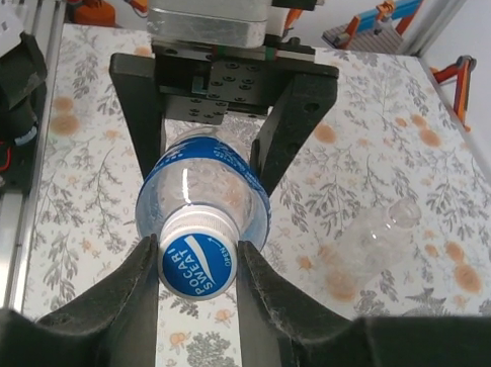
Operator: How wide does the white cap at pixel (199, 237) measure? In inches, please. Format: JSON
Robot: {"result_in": 1.0}
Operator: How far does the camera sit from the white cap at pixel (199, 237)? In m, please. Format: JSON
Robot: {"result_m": 0.136}
